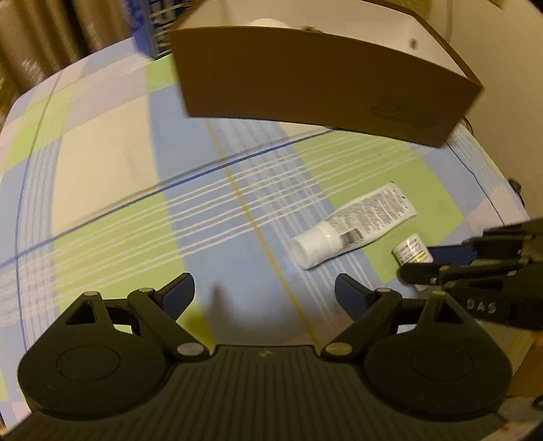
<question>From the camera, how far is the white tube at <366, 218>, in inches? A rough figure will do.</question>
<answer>The white tube at <366, 218> sits about 8 inches away.</answer>
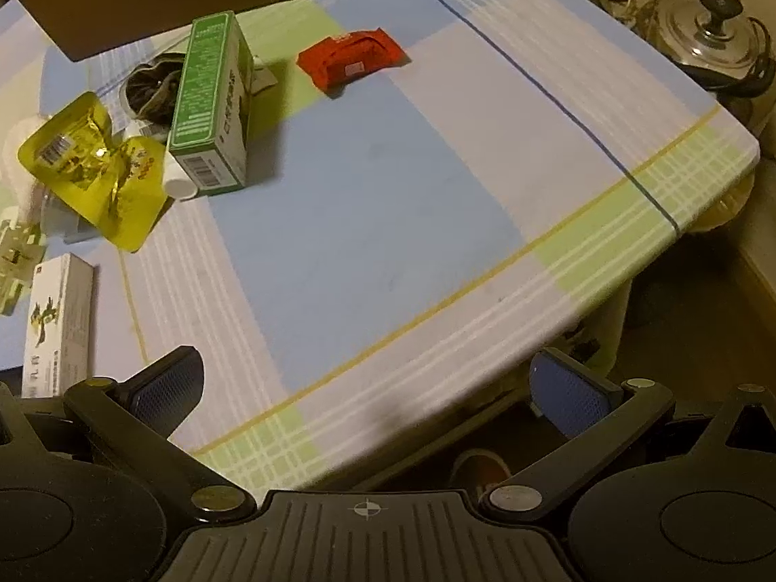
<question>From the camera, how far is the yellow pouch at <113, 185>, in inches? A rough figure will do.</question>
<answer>The yellow pouch at <113, 185> sits about 12 inches away.</answer>
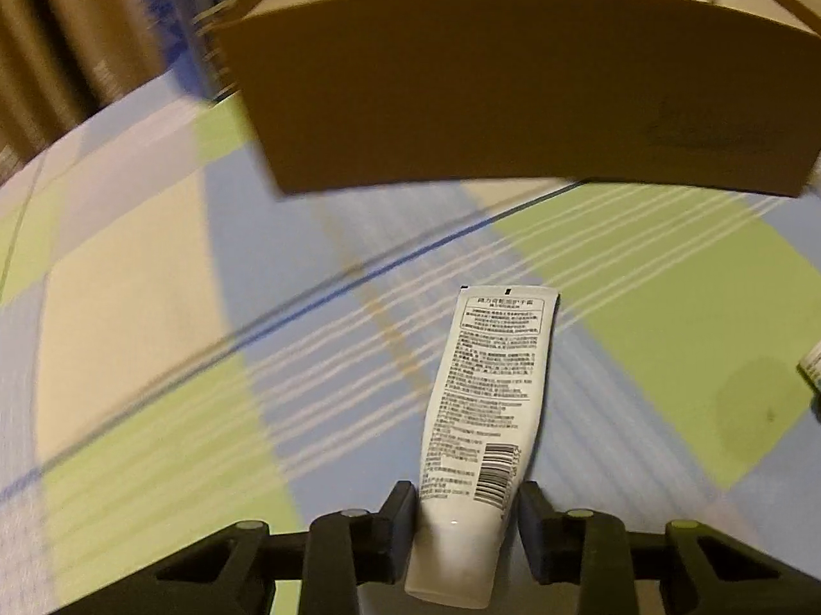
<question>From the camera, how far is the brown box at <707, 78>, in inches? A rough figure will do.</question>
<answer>The brown box at <707, 78> sits about 7 inches away.</answer>
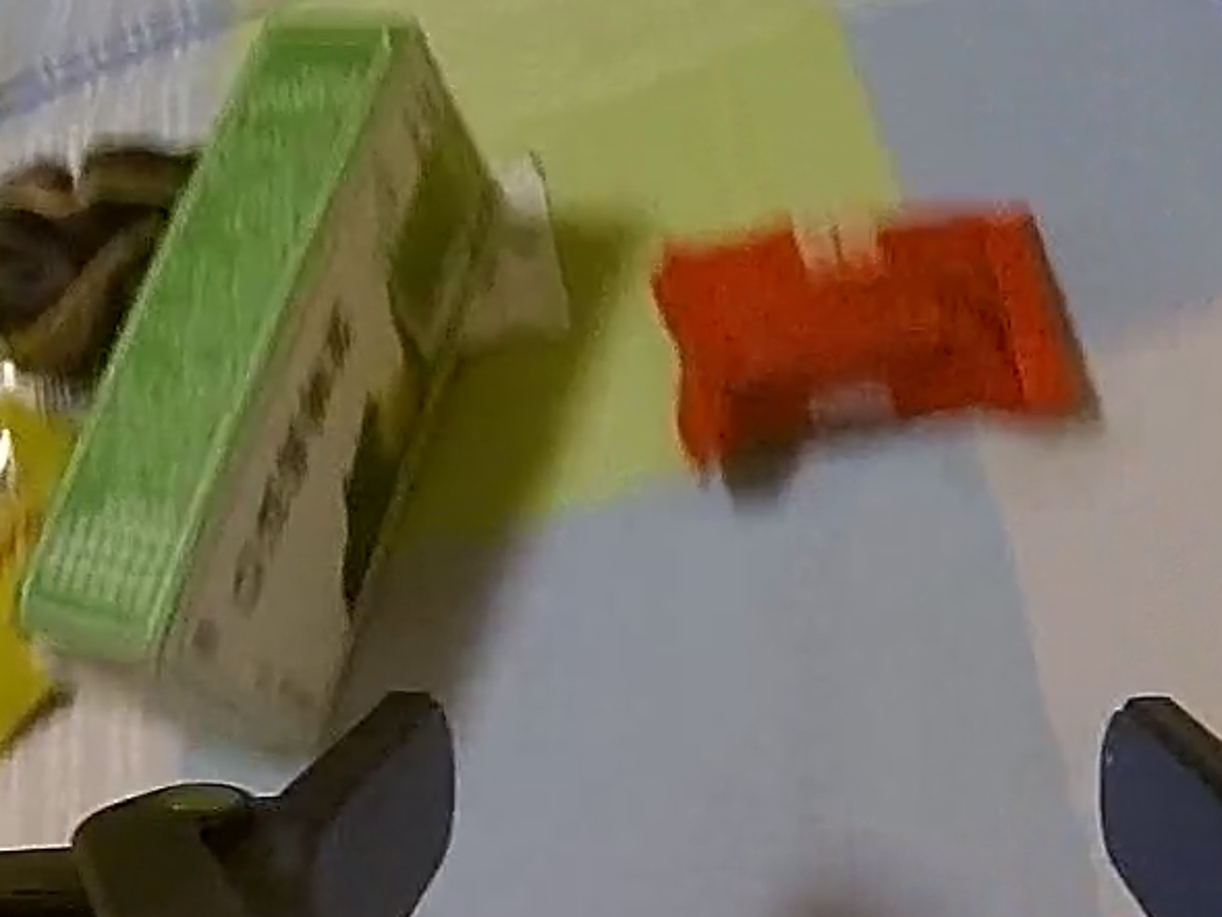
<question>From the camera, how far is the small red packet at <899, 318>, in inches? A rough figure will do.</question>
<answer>The small red packet at <899, 318> sits about 10 inches away.</answer>
